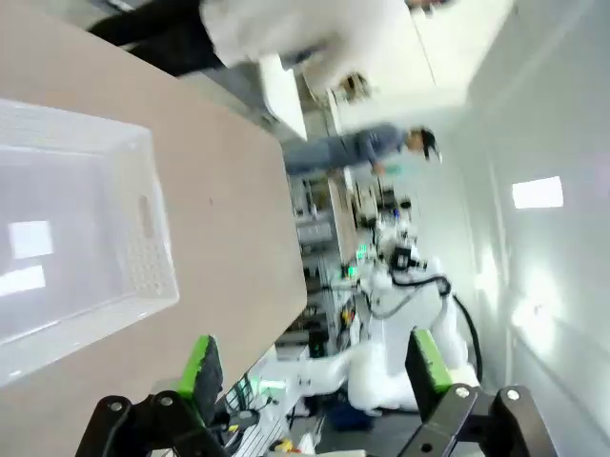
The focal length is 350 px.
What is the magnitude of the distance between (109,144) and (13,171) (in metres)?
0.13

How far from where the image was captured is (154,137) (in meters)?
0.49

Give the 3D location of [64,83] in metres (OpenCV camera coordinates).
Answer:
(-0.289, -0.181, 0.317)

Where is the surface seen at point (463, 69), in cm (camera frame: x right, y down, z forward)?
(192.3, -197.1, 354.0)

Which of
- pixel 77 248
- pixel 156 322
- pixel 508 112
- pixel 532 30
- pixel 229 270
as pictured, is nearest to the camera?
pixel 77 248

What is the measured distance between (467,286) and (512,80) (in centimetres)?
287.9

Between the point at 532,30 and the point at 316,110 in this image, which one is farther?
the point at 316,110

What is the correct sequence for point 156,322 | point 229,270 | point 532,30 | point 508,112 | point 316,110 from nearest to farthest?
point 156,322 → point 229,270 → point 532,30 → point 508,112 → point 316,110

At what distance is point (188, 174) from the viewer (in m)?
0.58

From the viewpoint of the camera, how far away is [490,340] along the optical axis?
13.171 ft

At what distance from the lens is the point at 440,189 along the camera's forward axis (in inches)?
170.71

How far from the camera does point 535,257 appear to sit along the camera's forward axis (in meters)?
2.74

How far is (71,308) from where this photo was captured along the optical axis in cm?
30.5

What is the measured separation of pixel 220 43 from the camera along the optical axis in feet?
2.66

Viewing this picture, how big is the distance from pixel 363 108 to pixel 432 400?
14.363 feet

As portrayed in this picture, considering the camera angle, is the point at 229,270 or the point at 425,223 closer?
the point at 229,270

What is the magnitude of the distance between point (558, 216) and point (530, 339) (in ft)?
4.57

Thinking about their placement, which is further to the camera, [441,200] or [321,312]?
[441,200]

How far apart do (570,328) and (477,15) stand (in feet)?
10.98

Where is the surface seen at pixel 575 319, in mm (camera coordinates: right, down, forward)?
(2163, 690, 2090)

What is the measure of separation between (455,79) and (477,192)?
4.759 ft

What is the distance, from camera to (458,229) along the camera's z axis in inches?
170.95

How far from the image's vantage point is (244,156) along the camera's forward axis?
0.84m
